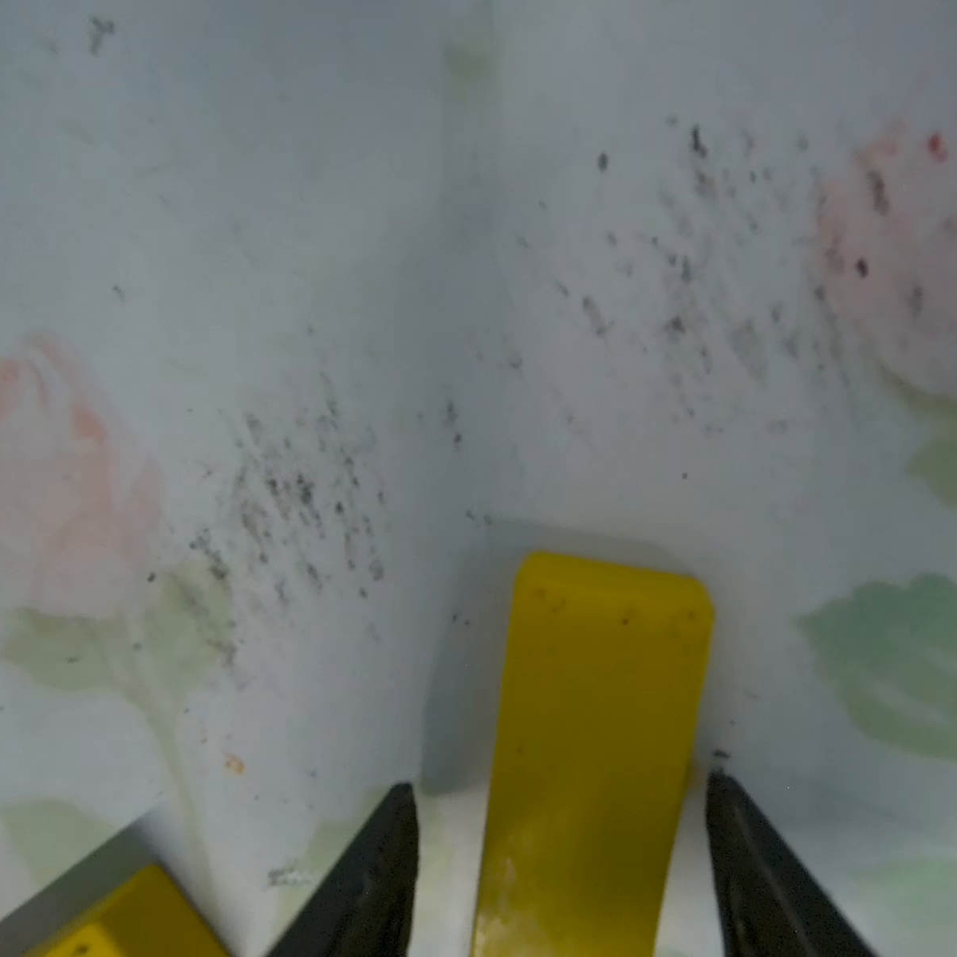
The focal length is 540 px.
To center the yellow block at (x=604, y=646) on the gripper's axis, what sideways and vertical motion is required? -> right: 0.4 cm, up: 3.2 cm
